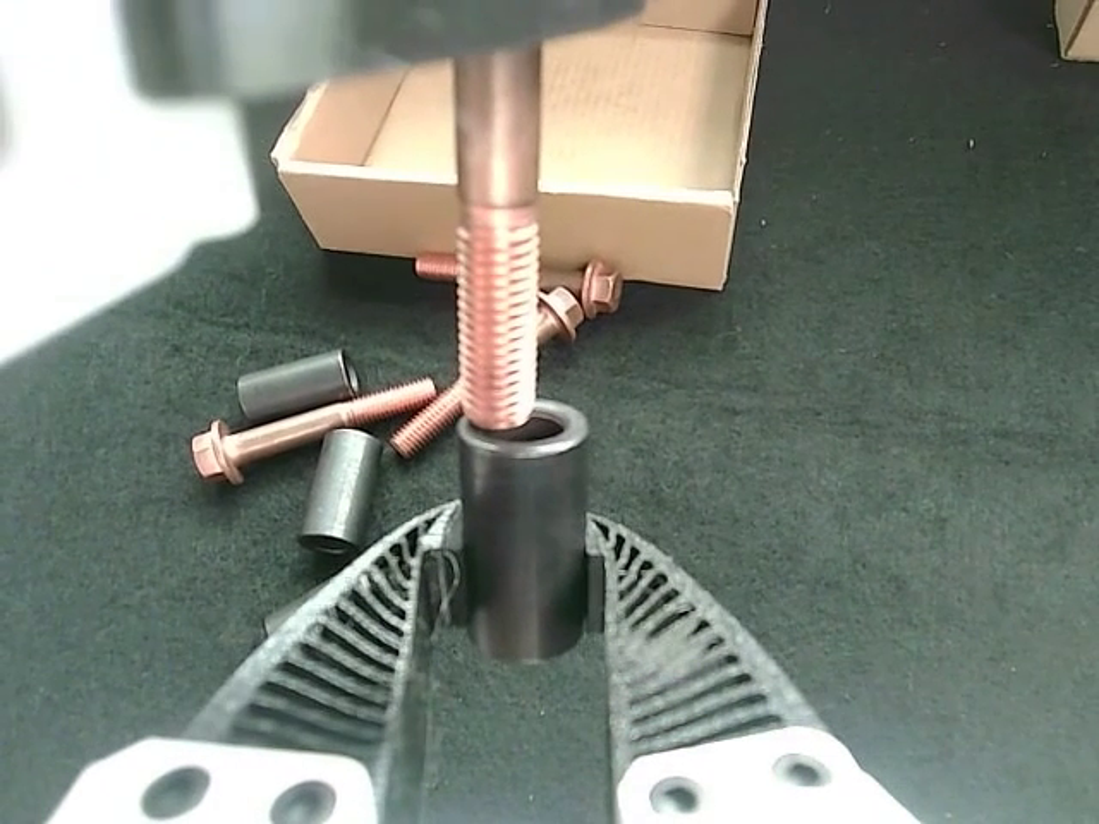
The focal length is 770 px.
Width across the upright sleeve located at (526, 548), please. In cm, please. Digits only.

1.9

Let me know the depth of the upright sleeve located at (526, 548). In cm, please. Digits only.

11.4

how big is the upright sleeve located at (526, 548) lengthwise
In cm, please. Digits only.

3.7

